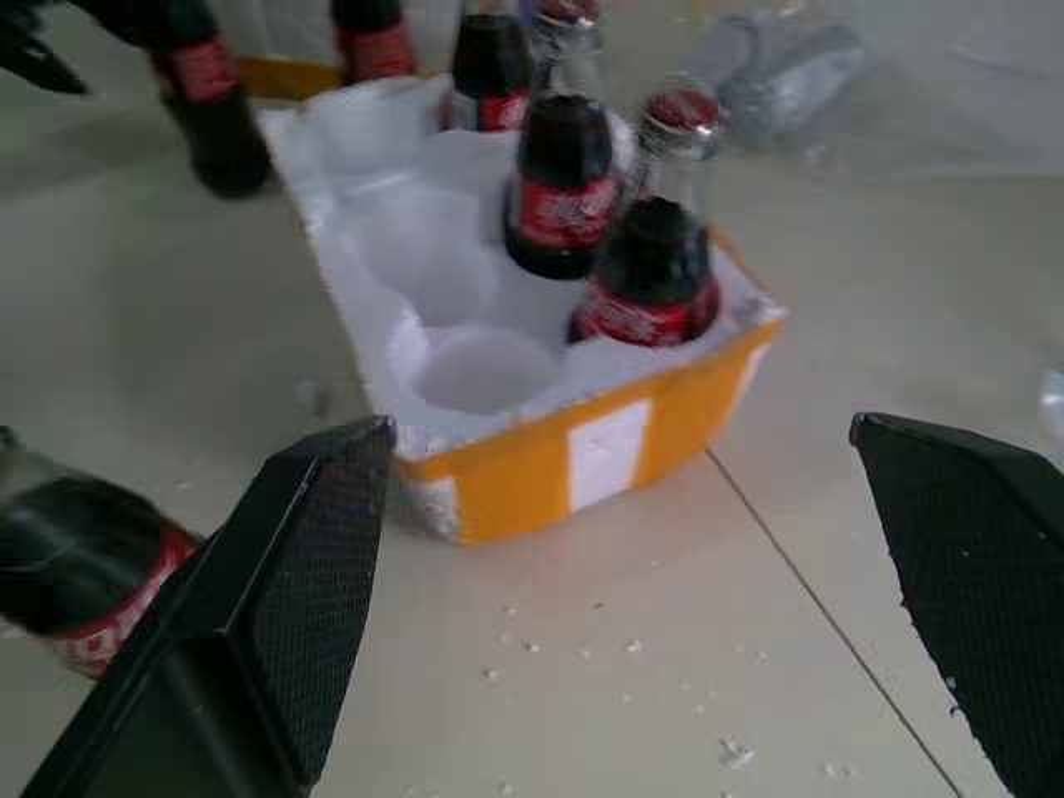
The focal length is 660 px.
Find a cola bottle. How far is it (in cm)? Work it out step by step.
Location: (562, 187)
Edges: (522, 131), (611, 146)
Apparent size = √((611 − 522)² + (146 − 131)²) = 90 px
True size ≈ 4.1 cm
Distance = focal length × true size / apparent size = 660 × 4.1 / 90 = 30.1 cm
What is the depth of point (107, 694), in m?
0.052
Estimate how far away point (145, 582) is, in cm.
20.6
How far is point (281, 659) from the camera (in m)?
0.063
